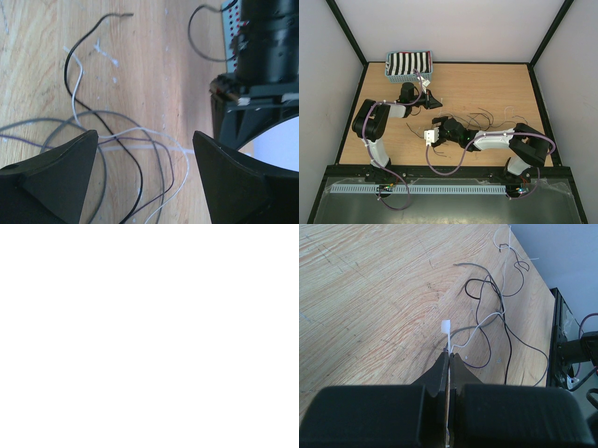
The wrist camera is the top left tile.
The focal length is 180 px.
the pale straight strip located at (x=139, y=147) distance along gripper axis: 5 cm
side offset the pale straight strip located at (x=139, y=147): Left by 1 cm
